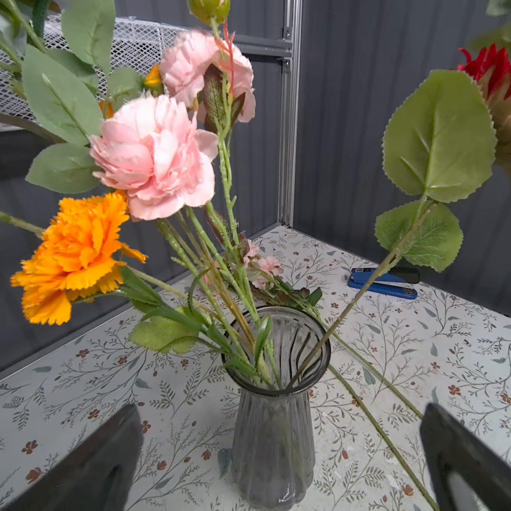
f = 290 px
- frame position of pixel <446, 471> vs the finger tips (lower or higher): lower
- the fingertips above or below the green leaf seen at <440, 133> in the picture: below
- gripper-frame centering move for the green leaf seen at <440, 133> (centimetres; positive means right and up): [10, 7]
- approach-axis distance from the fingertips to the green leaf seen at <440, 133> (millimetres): 136
